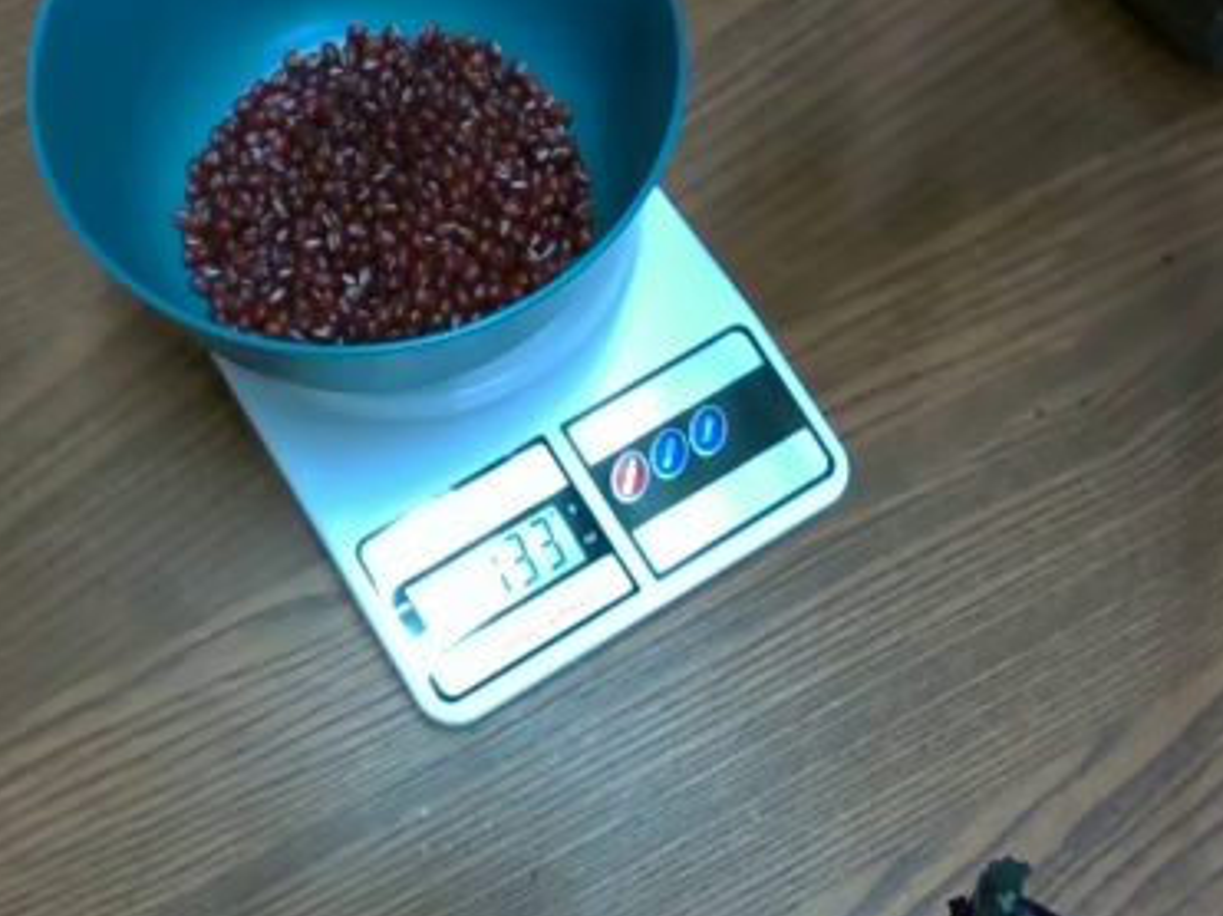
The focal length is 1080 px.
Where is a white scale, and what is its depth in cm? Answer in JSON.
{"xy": [532, 495], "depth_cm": 32.5}
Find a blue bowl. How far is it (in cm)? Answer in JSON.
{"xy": [159, 44], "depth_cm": 31.1}
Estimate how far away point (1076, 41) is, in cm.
38.5
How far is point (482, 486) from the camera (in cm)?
32.5
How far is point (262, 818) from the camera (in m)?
0.321
